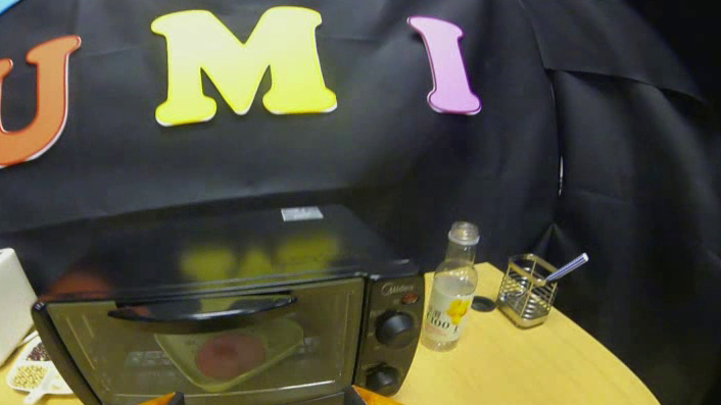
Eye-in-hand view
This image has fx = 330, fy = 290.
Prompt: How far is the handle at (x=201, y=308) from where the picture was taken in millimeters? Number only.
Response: 182

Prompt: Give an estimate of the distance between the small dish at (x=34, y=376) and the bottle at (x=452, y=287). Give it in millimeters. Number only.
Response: 550

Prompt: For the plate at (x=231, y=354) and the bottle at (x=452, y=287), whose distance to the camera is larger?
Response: bottle

